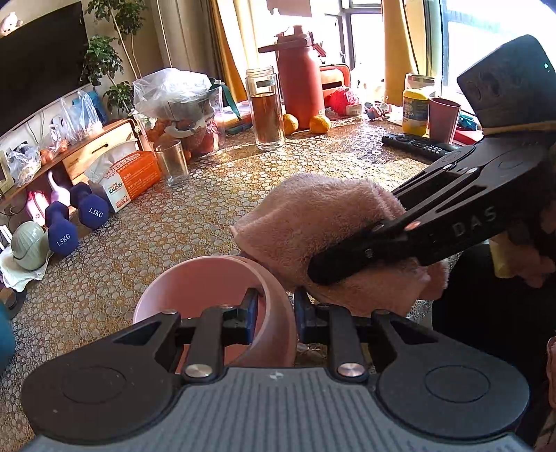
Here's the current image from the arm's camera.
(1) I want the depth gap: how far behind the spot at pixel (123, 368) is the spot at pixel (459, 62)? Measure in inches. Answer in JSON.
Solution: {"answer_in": 52.8}
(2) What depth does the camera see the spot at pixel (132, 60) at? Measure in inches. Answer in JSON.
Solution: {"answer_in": 48.9}
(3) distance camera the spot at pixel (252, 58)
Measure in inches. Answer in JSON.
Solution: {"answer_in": 55.1}
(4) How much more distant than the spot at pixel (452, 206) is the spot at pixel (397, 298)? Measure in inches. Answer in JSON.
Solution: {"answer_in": 1.4}
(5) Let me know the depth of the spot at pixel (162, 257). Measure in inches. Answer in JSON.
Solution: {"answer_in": 12.4}
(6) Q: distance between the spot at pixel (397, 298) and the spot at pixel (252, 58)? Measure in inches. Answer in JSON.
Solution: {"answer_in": 67.9}
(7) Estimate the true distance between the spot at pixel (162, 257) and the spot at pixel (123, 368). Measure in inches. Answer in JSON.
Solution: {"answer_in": 11.2}
